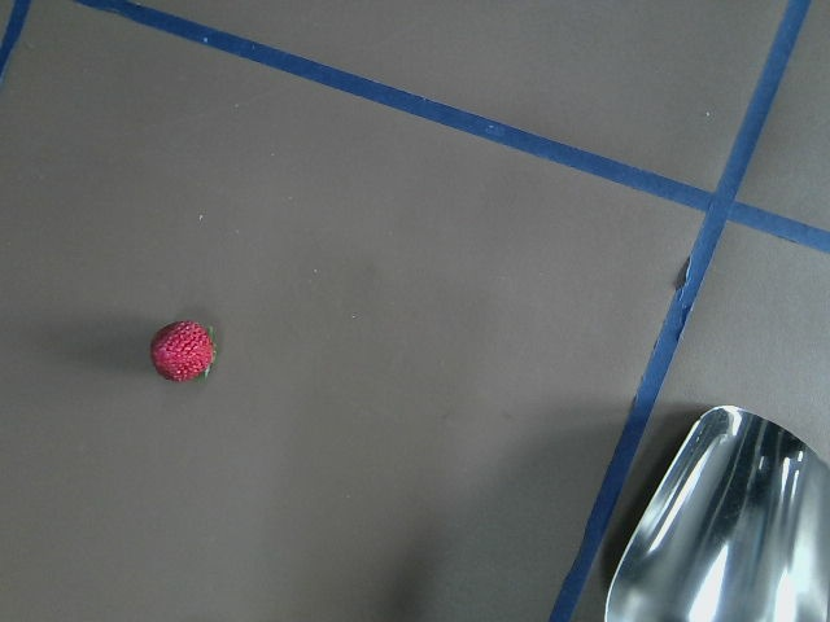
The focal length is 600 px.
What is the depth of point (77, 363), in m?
0.340
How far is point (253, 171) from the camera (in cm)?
32.7
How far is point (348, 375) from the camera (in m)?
0.323
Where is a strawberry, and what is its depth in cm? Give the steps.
Pixel: (183, 350)
Endpoints: (177, 321), (188, 380)
Apparent span = sqrt((188 - 177)^2 + (380 - 321)^2) = 60 px
True span ≈ 3.1 cm
Depth = focal length * true span / apparent span = 600 * 3.1 / 60 = 31.0 cm
